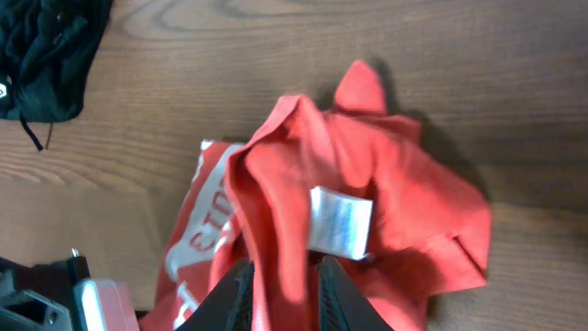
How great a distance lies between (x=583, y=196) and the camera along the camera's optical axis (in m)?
0.212

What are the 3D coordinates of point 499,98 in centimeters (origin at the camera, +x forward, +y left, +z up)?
(24.7, -15.6, 5.1)

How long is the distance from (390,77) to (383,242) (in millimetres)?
145

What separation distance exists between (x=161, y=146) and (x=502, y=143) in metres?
0.339

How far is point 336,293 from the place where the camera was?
7.1cm

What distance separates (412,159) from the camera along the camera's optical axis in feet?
0.737

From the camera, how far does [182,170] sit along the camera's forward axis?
0.354m

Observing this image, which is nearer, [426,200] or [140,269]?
[426,200]

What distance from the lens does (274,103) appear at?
32.9cm

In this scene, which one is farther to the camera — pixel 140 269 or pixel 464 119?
pixel 140 269

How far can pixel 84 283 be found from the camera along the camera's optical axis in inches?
6.02

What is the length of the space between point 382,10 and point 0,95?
1.605ft

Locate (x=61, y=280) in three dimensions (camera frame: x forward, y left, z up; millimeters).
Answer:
(154, 113, -56)

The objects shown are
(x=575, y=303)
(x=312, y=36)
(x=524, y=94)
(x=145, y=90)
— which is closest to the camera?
(x=575, y=303)

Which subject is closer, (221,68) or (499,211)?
(499,211)

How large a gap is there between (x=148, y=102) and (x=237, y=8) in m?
0.162

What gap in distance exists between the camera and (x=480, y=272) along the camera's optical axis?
220 mm

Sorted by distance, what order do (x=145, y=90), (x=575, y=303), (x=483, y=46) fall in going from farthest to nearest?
1. (x=145, y=90)
2. (x=483, y=46)
3. (x=575, y=303)

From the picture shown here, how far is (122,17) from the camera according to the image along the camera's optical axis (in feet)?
1.606

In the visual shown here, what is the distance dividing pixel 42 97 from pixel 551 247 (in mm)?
579

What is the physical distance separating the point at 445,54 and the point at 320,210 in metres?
0.174

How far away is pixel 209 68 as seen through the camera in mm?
381

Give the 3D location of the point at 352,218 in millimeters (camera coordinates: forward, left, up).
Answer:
(218, -39, -35)
